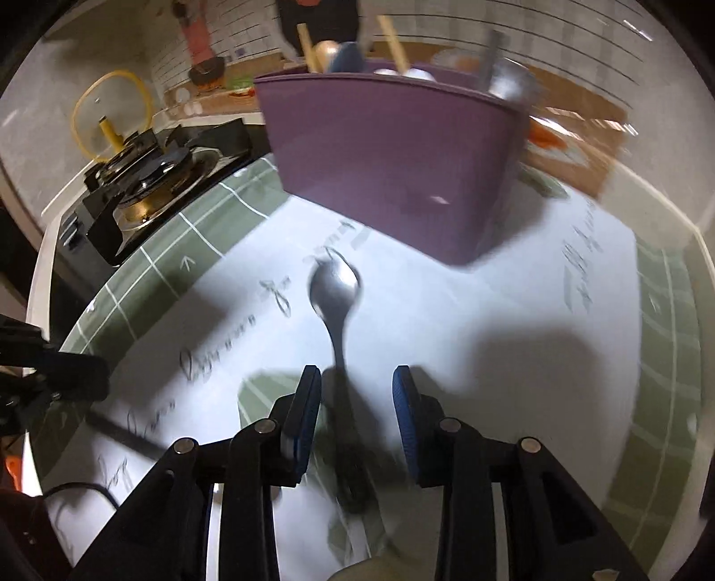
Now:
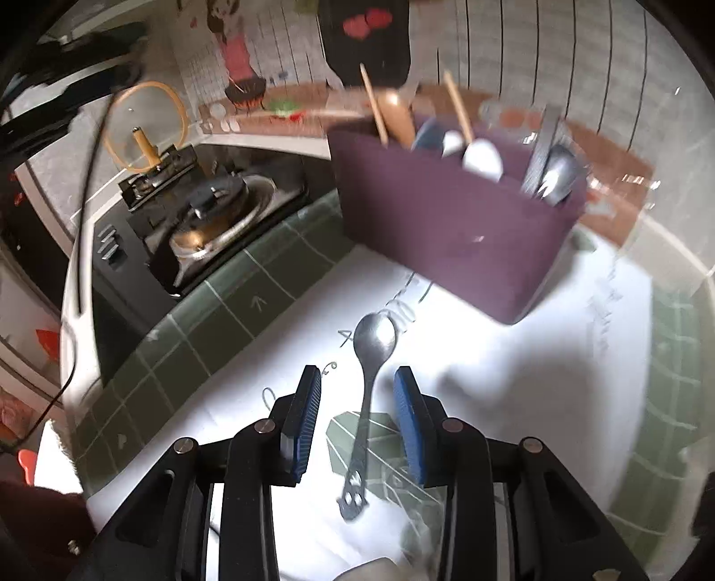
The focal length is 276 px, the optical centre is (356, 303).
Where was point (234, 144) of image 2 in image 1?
[196, 125]
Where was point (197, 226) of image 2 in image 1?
[142, 197]
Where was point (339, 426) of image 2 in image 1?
[254, 389]
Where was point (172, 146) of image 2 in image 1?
[136, 132]
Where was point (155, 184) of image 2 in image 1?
[118, 170]
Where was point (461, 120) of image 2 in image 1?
[396, 53]
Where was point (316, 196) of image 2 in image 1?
[257, 157]
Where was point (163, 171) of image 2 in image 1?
[126, 157]
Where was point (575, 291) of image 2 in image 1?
[545, 237]
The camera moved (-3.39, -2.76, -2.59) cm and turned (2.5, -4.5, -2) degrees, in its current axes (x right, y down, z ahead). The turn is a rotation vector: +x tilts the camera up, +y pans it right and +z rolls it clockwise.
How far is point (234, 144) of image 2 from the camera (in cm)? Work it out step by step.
Match in image 1: (196, 125)
Lens distortion: too large to triangulate
Estimated depth: about 54.2 cm
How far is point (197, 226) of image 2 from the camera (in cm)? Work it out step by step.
Match in image 1: (142, 197)
Lens distortion: too large to triangulate
Estimated depth: about 26.2 cm
